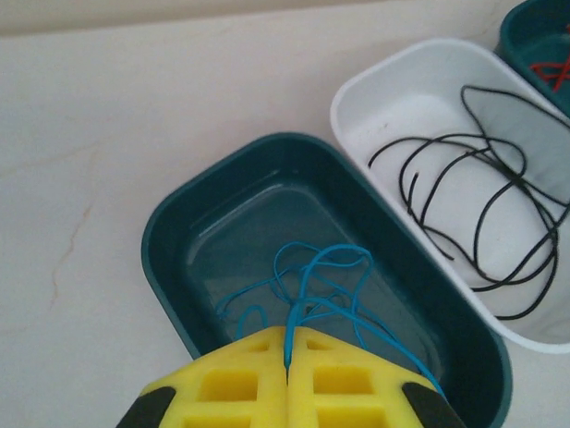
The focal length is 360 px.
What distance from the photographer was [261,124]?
35.8 centimetres

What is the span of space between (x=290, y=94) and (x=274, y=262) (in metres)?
0.176

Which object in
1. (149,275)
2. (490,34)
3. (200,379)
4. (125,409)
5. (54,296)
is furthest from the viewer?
(490,34)

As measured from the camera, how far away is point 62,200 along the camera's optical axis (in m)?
0.331

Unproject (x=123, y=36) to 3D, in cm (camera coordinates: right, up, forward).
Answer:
(-18.1, 19.8, 40.0)

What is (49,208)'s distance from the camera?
1.077 feet

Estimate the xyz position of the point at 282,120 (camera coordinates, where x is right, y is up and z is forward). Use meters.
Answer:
(-0.003, 0.092, 0.359)

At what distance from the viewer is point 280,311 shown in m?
0.292

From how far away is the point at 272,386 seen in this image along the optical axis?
0.208 feet

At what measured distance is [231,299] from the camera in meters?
0.295

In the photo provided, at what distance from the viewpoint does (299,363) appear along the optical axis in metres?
0.071

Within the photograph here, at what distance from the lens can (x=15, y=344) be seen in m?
0.287

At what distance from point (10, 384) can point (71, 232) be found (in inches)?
4.89

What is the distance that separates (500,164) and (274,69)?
239 mm

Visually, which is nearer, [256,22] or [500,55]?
[500,55]

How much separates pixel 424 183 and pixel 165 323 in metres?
0.254

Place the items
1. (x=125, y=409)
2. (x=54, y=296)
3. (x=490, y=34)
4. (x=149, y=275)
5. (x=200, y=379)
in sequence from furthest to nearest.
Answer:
(x=490, y=34)
(x=54, y=296)
(x=125, y=409)
(x=149, y=275)
(x=200, y=379)

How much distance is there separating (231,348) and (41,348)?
0.287 metres

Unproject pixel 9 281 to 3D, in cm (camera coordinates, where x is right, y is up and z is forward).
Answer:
(-23.5, -5.7, 30.5)

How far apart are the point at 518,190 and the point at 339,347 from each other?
322 millimetres

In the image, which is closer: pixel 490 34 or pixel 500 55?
pixel 500 55

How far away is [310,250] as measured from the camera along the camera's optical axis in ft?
1.014

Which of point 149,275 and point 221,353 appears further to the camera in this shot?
point 149,275
